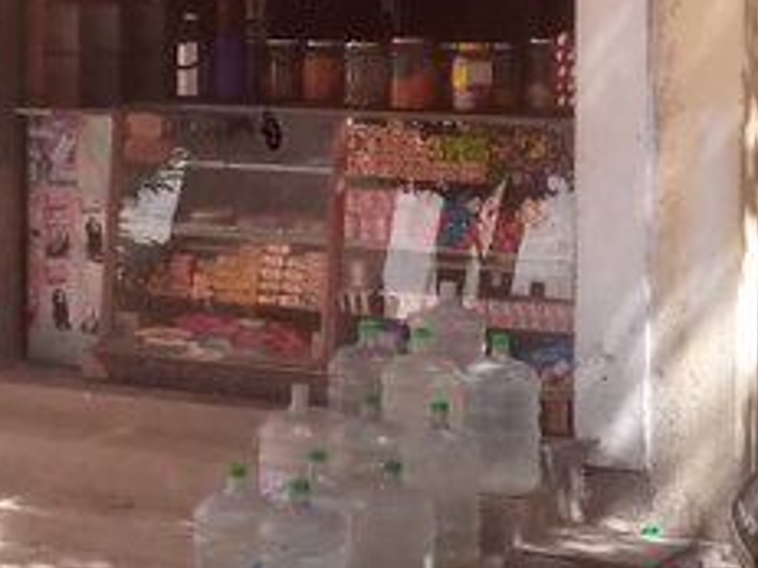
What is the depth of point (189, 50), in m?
9.23
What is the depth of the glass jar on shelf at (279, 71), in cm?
900.8
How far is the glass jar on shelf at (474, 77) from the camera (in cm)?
819.5
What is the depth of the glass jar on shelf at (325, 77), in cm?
885.9
